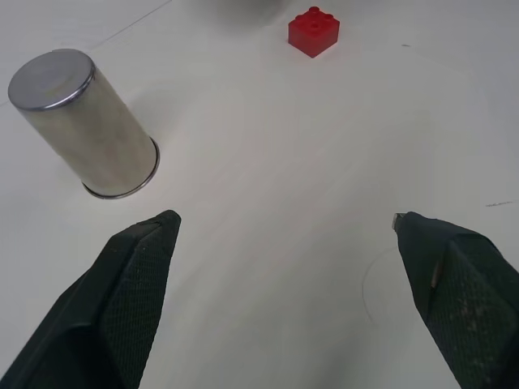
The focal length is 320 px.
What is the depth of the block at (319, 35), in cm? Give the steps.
Real span ≈ 4.0 cm
Endpoints: (294, 19), (334, 44)
Apparent span = √((334 - 294)² + (44 - 19)²) = 47 px
Depth = focal length · real span / apparent span = 320 · 4.0 / 47 = 27.2 cm
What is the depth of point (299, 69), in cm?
27.1
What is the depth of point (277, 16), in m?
0.305
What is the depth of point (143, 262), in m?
0.073
